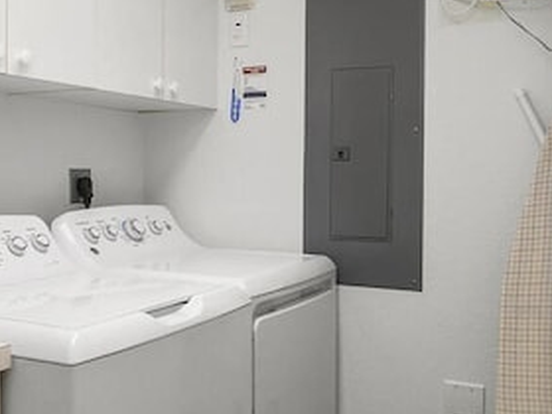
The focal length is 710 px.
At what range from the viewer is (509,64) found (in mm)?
2332

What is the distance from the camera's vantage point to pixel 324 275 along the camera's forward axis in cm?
243

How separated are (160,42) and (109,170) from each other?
0.58m

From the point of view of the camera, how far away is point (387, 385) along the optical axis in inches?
99.8

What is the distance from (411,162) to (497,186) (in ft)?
0.93

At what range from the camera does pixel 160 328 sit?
58.7 inches

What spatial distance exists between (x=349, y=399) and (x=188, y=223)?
34.5 inches

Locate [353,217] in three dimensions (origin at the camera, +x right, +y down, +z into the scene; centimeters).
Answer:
(27, 3, 254)

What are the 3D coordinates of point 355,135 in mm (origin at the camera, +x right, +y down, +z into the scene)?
(274, -256, 2526)

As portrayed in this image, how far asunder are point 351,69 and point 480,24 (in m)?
0.44

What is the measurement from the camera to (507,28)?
7.63 feet

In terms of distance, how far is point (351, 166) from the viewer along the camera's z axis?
99.9 inches

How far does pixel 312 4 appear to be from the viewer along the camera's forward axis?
2.56m

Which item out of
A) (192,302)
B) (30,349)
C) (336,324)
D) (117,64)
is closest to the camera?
(30,349)

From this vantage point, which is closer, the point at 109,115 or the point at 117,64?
the point at 117,64

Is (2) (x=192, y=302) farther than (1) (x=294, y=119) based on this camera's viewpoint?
No

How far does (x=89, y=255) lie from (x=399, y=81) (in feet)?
3.91

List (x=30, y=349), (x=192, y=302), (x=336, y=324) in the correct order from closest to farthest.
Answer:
(x=30, y=349), (x=192, y=302), (x=336, y=324)

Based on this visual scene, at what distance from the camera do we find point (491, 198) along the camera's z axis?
237 cm

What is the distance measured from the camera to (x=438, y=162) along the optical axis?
7.97ft

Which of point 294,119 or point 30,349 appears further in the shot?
point 294,119

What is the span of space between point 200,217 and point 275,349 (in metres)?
0.86

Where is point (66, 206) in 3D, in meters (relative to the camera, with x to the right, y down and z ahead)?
(-0.73, 0.00, 2.39)
